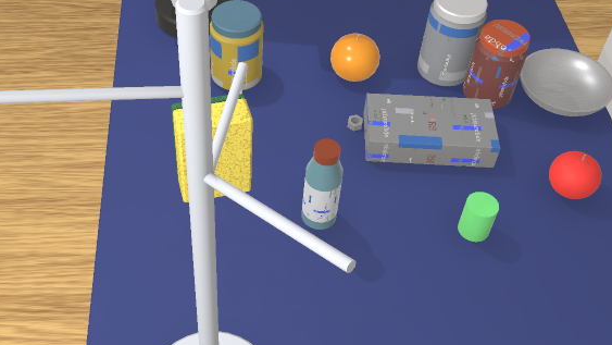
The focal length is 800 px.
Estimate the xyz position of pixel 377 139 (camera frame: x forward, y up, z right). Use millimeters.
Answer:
(1039, 42, 92)

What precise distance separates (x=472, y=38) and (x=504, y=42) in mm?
51

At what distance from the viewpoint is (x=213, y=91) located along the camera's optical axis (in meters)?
1.13

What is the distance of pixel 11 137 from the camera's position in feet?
6.67

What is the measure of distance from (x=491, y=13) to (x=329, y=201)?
51.5 centimetres

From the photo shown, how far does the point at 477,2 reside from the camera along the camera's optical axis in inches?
42.84

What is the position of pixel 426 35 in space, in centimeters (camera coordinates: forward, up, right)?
(112.8, 19.2, 16.9)

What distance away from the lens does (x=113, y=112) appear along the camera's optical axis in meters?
1.09

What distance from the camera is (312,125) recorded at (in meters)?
1.10

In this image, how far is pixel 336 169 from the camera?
919 mm

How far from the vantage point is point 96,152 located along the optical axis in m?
2.02

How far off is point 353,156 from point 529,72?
1.007ft

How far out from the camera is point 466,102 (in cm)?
109.3

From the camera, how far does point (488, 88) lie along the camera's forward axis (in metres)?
1.11

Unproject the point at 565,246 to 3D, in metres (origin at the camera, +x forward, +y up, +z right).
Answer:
(1.001, -0.089, 0.314)

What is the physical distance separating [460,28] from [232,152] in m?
0.53
